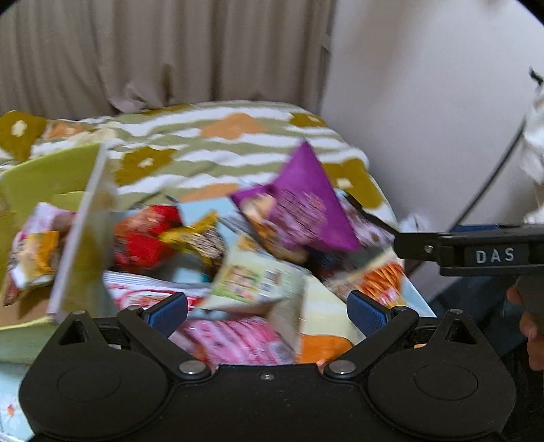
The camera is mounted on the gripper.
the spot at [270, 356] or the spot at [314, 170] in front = spot at [270, 356]
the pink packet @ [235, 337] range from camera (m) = 0.222
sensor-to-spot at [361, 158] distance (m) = 0.866
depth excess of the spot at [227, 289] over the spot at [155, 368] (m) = 0.190
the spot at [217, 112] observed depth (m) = 1.059
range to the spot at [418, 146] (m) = 0.786
